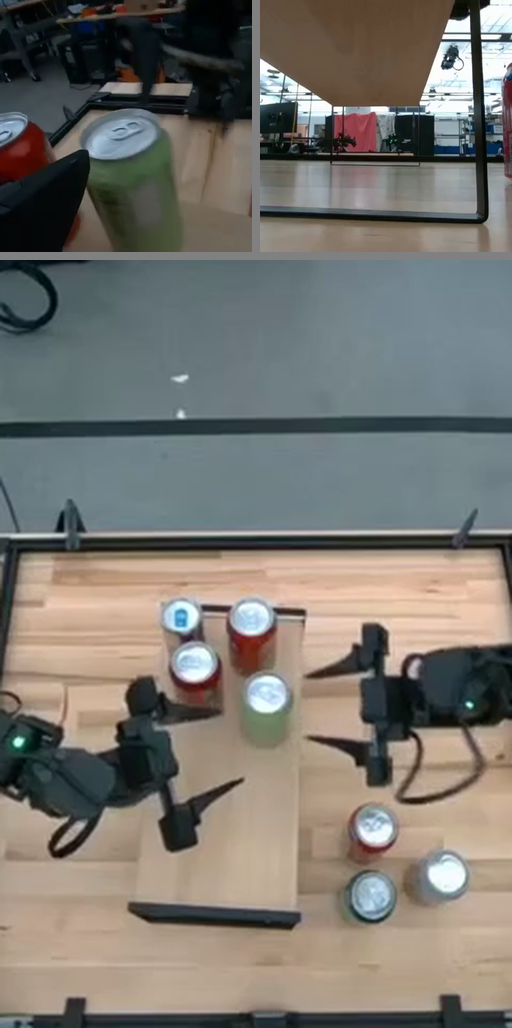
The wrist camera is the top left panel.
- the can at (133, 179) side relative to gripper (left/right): Left
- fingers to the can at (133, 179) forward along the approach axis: 0.8 inches
